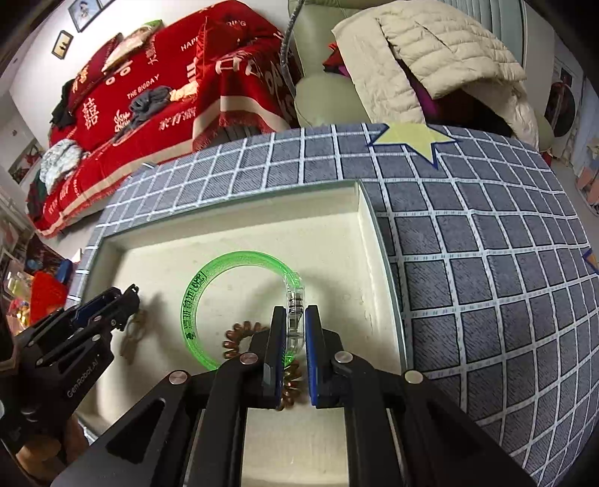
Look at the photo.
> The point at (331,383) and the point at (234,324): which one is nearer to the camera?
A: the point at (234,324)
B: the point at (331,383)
B
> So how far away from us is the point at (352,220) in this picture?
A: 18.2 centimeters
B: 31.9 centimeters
A
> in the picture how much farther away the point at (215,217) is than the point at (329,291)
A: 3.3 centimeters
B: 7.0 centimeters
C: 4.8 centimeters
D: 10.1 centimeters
A
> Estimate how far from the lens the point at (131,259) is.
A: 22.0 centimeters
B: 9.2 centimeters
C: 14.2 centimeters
A
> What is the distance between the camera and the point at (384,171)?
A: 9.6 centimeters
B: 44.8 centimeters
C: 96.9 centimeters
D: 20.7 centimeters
D
